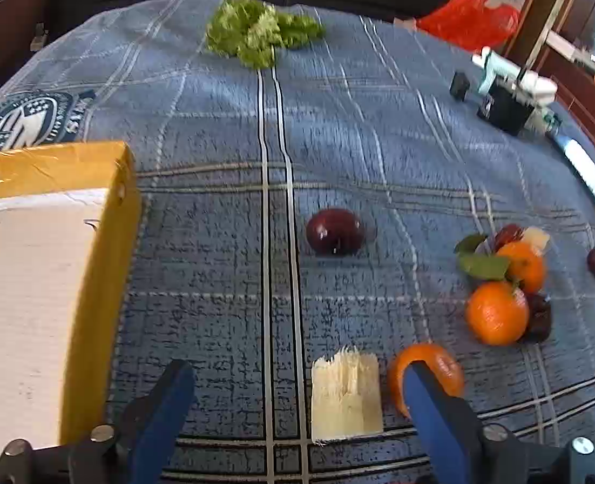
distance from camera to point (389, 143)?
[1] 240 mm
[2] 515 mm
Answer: 1
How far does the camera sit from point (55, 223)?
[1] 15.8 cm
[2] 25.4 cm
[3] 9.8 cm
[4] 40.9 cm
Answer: 1
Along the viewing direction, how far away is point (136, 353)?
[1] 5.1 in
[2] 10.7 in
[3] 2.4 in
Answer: 1
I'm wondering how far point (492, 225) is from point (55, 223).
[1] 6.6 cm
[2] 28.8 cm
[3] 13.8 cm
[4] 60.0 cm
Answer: 2
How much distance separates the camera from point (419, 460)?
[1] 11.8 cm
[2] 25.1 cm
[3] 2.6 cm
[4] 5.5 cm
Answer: 1
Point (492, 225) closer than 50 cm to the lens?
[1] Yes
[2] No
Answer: 1
